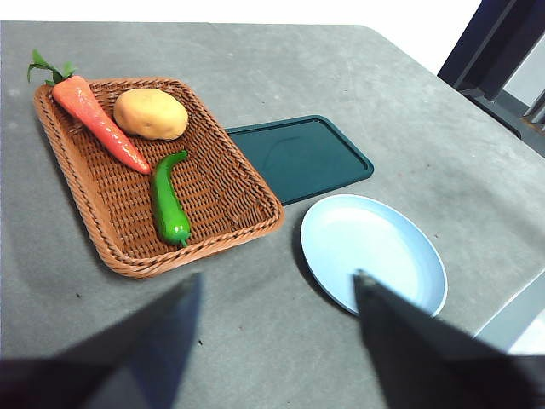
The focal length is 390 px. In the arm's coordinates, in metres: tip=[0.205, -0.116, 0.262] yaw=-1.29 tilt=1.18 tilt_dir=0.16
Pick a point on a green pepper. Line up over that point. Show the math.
Green pepper: at (173, 225)
Going straight down, the gripper lands: below the picture
Gap right in the picture ≈ -0.056 m
Gap up in the picture ≈ 0.197 m
Picture right, in the arm's axes = (cos(yaw), sin(yaw)) = (cos(-1.29), sin(-1.29)) = (0.277, -0.961)
Picture up, in the arm's axes = (-sin(yaw), cos(yaw)) = (0.961, 0.277)
Move = gap right × picture right + gap up × picture up = -0.056 × (0.277, -0.961) + 0.197 × (0.961, 0.277) = (0.174, 0.108) m
New position = tip + move = (0.205, -0.116) + (0.174, 0.108) = (0.379, -0.008) m
Distance to move = √(0.174² + 0.108²) = 0.205 m
Lined up to begin with (within 0.02 m)? 0.205 ≥ 0.02, so no
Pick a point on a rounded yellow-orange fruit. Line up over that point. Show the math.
Rounded yellow-orange fruit: at (148, 112)
Going straight down, the gripper lands: below the picture
Gap right in the picture ≈ -0.117 m
Gap up in the picture ≈ 0.352 m
Picture right, in the arm's axes = (cos(yaw), sin(yaw)) = (cos(-1.29), sin(-1.29)) = (0.277, -0.961)
Picture up, in the arm's axes = (-sin(yaw), cos(yaw)) = (0.961, 0.277)
Move = gap right × picture right + gap up × picture up = -0.117 × (0.277, -0.961) + 0.352 × (0.961, 0.277) = (0.306, 0.210) m
New position = tip + move = (0.205, -0.116) + (0.306, 0.210) = (0.511, 0.094) m
Distance to move = √(0.306² + 0.210²) = 0.371 m
Lined up to begin with (within 0.02 m)? 0.371 ≥ 0.02, so no
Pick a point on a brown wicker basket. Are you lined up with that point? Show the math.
Brown wicker basket: at (232, 208)
Going straight down, the gripper lands: below the picture
Gap right in the picture ≈ 0.005 m
Gap up in the picture ≈ 0.263 m
Picture right, in the arm's axes = (cos(yaw), sin(yaw)) = (cos(-1.29), sin(-1.29)) = (0.277, -0.961)
Picture up, in the arm's axes = (-sin(yaw), cos(yaw)) = (0.961, 0.277)
Move = gap right × picture right + gap up × picture up = 0.005 × (0.277, -0.961) + 0.263 × (0.961, 0.277) = (0.254, 0.068) m
New position = tip + move = (0.205, -0.116) + (0.254, 0.068) = (0.459, -0.048) m
Distance to move = √(0.254² + 0.068²) = 0.263 m
Lined up (within 0.02 m)? 0.263 ≥ 0.02, so no
